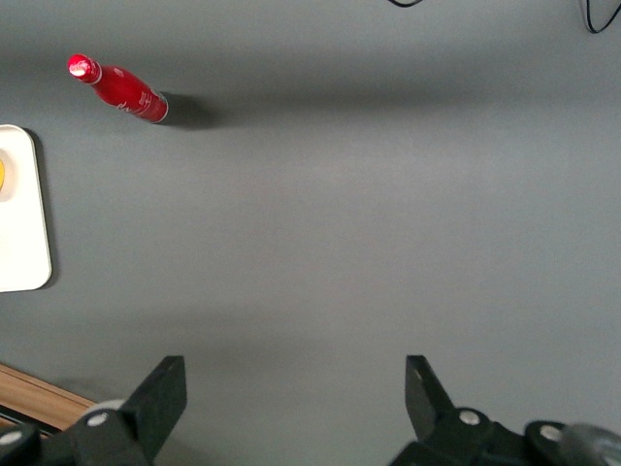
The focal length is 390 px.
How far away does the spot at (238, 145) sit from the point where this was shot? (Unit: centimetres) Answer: 57.5 cm
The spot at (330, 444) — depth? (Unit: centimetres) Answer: 65.5 cm
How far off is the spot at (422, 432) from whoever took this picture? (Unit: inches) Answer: 4.7 in
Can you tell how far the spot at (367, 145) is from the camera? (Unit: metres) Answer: 0.581 m
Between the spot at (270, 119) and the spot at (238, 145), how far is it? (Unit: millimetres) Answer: 61 mm
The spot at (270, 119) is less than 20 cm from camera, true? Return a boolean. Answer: false
